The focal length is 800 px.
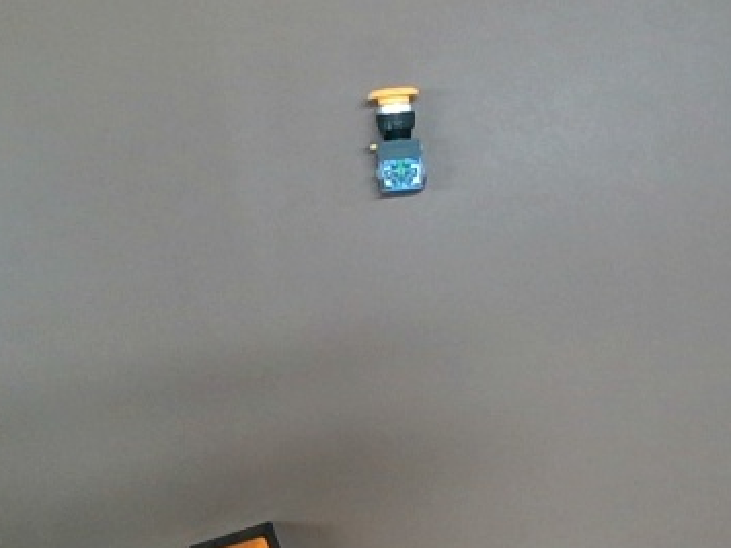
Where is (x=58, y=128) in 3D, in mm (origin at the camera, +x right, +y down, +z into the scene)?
(-230, -110, 641)

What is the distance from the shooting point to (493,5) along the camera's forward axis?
60.9 cm

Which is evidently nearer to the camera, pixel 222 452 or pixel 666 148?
pixel 666 148

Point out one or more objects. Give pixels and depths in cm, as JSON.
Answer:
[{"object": "orange-capped button", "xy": [395, 144], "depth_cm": 59.6}]

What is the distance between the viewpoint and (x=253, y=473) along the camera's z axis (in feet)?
2.136

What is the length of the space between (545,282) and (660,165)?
0.429ft

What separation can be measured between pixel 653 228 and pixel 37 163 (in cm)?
48.0

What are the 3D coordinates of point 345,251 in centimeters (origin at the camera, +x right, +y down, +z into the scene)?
(-1.3, -1.7, 63.2)

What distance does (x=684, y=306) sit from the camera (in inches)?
24.25

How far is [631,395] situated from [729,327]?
3.86 inches

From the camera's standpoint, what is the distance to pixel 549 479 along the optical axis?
2.082 ft

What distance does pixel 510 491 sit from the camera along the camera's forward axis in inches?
25.11

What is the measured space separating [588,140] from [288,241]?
0.814ft

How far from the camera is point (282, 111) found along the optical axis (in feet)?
2.060

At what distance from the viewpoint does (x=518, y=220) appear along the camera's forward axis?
0.621 m

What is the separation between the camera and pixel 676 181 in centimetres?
60.9
